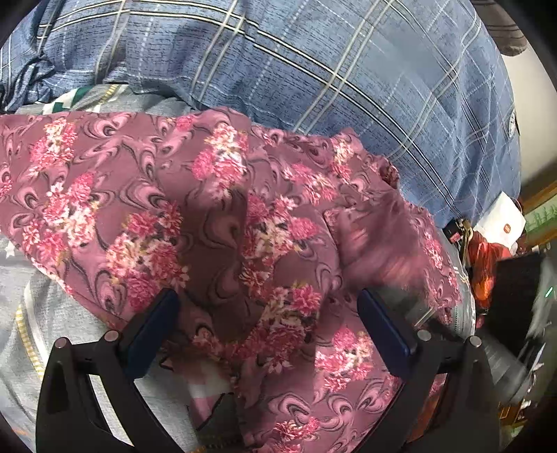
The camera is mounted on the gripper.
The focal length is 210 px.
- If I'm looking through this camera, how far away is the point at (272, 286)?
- 13 centimetres or so.
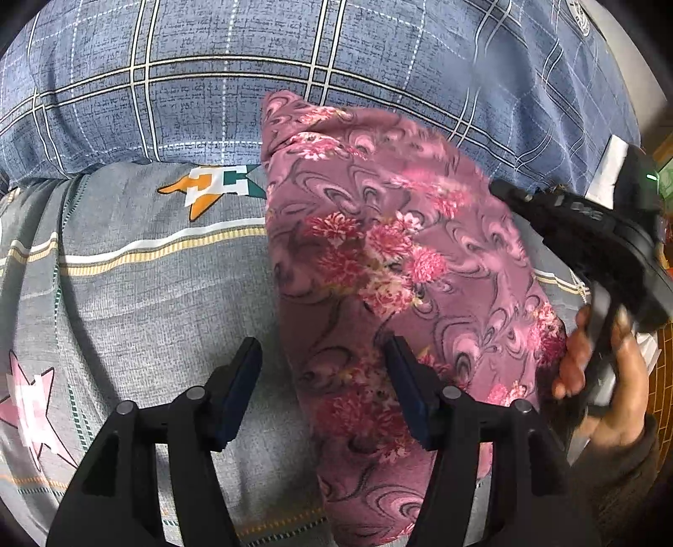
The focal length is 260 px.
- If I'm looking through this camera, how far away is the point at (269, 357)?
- 15 centimetres or so.
